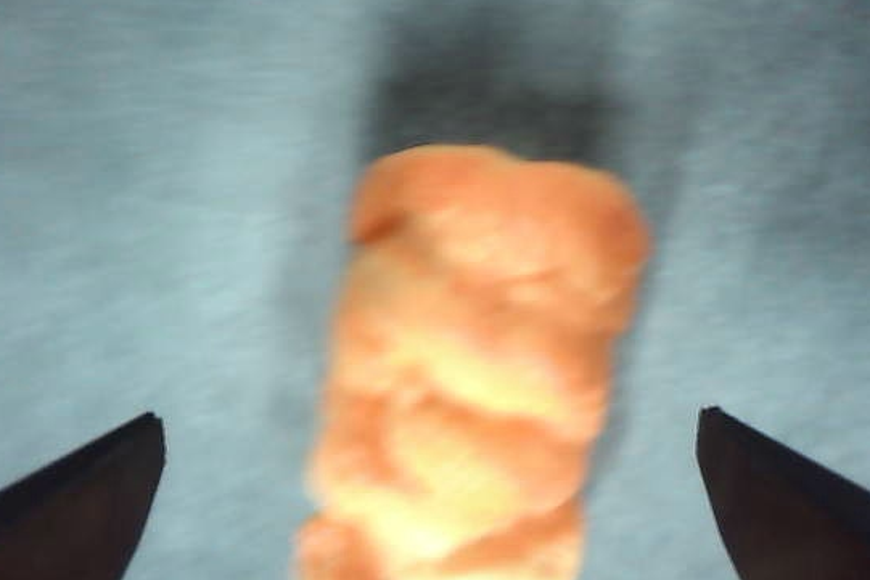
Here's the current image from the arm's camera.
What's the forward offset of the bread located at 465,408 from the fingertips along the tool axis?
0.6 cm
